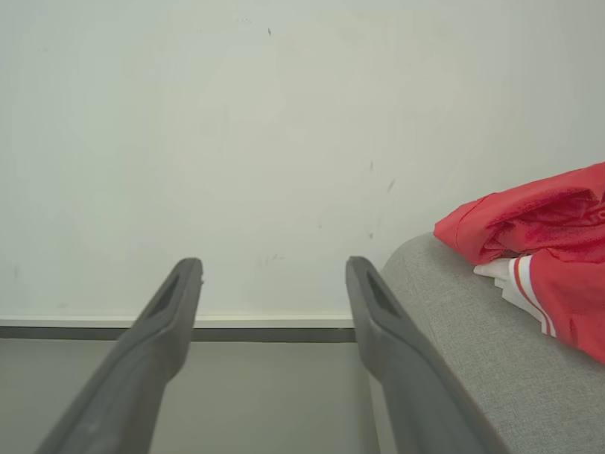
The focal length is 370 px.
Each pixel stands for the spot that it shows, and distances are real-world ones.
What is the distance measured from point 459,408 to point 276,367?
717 millimetres

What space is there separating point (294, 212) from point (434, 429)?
0.600 metres

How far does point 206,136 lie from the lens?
61.6cm

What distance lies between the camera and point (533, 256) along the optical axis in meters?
0.297

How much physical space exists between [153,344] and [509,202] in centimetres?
33.7

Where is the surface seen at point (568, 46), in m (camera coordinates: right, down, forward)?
(0.371, -0.252, 0.531)

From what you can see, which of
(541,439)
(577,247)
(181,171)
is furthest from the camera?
(181,171)

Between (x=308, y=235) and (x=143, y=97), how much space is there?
1.184 ft

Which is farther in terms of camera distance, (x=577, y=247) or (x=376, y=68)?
(x=376, y=68)

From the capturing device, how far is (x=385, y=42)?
1.794 feet

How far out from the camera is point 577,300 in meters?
0.262

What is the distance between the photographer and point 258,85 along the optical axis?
580mm

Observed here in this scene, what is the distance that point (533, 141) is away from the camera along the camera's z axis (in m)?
0.586

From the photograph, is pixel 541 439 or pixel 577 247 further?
pixel 577 247

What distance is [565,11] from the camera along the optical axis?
1.685 feet

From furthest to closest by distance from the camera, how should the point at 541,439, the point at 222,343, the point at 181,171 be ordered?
the point at 222,343, the point at 181,171, the point at 541,439

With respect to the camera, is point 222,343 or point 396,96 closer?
point 396,96

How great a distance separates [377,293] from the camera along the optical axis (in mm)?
102

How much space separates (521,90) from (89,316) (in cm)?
93.0

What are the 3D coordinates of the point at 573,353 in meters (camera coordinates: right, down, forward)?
(0.205, 0.096, 0.270)

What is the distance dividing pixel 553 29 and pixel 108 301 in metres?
0.919

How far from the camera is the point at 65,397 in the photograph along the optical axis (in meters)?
0.652

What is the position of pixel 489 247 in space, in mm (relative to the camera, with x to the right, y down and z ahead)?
(180, 20, 357)
